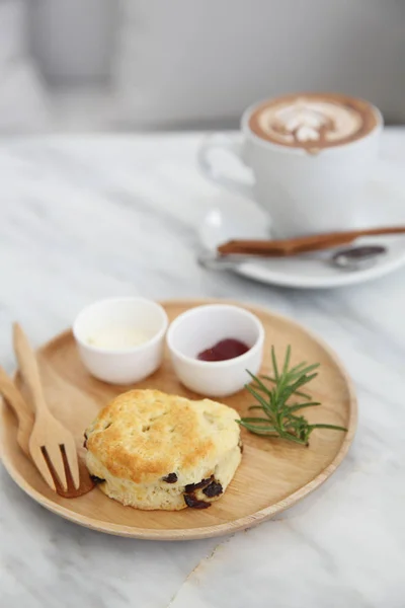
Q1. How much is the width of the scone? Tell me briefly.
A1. Roughly 7.3 centimetres.

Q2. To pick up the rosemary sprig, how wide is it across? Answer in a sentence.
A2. My estimate is 5.1 centimetres.

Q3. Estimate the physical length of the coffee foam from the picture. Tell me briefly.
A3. Around 8.2 centimetres, longest side.

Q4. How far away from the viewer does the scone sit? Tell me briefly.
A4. 55.6 centimetres from the camera.

